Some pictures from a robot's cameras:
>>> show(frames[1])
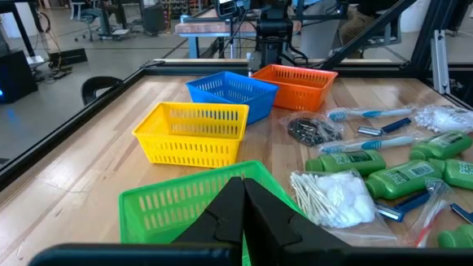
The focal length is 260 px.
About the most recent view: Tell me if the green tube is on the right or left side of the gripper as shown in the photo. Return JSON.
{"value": "right"}

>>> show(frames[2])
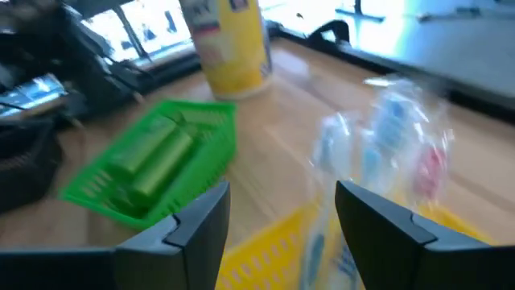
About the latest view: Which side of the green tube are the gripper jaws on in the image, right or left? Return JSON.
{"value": "right"}

